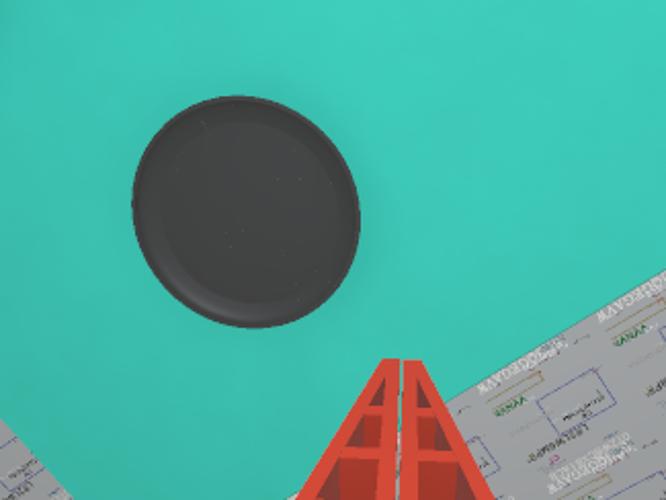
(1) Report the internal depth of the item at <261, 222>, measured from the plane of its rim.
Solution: 10 mm
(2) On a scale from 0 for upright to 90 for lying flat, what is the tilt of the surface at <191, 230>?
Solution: 90°
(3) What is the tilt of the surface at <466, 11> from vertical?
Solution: 90°
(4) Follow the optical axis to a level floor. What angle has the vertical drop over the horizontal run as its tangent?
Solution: 77°
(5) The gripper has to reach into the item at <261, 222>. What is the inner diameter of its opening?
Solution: 168 mm
